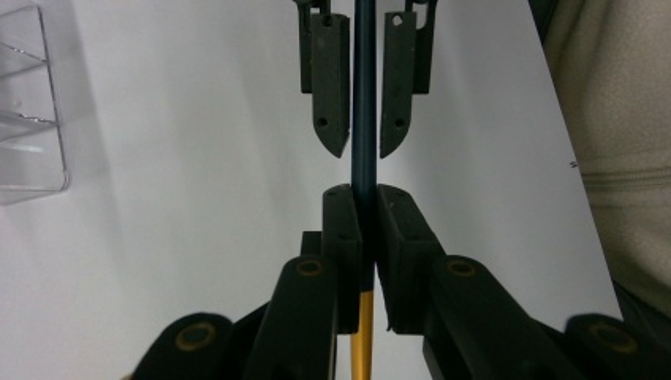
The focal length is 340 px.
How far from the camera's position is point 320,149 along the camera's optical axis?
0.19 meters

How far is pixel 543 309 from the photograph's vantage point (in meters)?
0.17

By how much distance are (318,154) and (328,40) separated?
0.10m

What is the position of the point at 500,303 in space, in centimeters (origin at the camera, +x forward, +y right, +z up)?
(5.7, 2.7, -1.9)

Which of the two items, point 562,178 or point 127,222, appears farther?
point 127,222

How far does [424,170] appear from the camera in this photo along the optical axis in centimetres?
18.4

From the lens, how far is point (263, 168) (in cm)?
19.9

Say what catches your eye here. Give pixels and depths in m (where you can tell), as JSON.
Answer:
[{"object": "slim pen", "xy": [364, 78], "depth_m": 0.093}, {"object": "clear box", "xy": [27, 111]}]

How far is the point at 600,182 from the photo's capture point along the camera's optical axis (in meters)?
0.17

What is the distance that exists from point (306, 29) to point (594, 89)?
158 millimetres

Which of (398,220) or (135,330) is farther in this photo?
(135,330)

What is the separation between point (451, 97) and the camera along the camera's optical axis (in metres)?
0.18

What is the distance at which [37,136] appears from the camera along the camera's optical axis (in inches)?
8.45

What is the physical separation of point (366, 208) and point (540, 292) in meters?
0.13

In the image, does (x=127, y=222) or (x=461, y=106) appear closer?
(x=461, y=106)

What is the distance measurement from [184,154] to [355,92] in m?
0.15

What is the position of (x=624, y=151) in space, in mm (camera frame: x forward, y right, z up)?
(161, 137, 19)

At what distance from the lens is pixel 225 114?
0.668 feet
